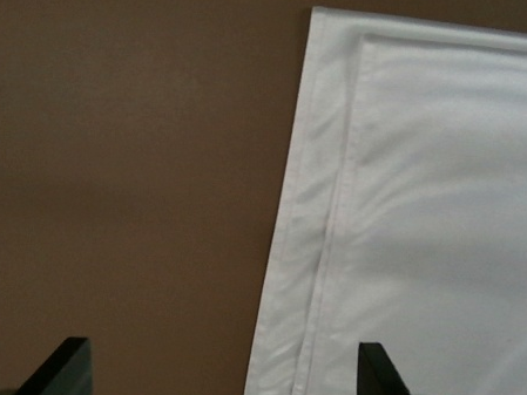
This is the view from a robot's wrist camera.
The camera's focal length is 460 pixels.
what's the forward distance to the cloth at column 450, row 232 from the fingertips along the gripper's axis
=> 20.7 centimetres
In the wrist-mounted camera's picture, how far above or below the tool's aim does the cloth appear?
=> 1.0 centimetres up
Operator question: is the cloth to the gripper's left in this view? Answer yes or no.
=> No
